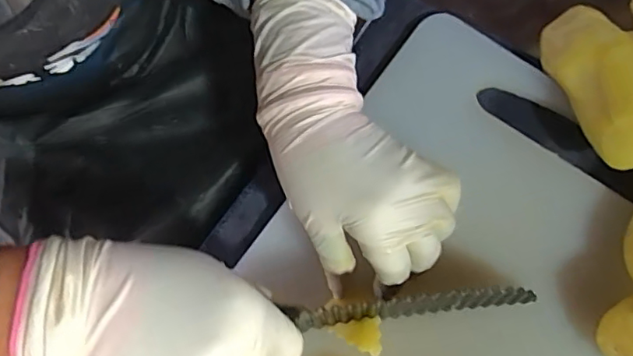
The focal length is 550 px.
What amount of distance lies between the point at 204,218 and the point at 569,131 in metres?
0.253

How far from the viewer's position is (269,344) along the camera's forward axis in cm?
27.2

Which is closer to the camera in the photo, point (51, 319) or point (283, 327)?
point (51, 319)

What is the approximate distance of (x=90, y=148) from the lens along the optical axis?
40.7 centimetres

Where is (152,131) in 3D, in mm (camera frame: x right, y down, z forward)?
(-121, -33, 423)

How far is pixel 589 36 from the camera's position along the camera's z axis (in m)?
0.356

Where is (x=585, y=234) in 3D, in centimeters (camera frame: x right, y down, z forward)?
(17.0, 3.6, 34.2)

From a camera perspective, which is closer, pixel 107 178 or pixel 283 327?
pixel 283 327

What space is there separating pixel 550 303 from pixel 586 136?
10.9 centimetres

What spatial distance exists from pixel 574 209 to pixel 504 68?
0.108 metres

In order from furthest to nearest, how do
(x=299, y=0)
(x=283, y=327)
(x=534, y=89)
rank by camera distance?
(x=534, y=89)
(x=299, y=0)
(x=283, y=327)

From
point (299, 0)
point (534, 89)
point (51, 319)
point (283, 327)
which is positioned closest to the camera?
point (51, 319)

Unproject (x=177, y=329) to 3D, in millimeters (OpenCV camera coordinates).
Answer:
(-63, 70, 250)

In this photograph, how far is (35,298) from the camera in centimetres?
24.2

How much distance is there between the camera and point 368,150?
298 millimetres

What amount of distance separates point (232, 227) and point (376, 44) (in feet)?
0.561

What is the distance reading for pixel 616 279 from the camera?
0.320 meters

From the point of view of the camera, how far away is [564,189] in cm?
35.9

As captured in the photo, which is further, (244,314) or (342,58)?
(342,58)

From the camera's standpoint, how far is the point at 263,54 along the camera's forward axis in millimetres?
319

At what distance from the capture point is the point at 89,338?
24.9 centimetres

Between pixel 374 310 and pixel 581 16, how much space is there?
240 millimetres

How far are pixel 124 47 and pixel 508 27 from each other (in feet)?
0.893
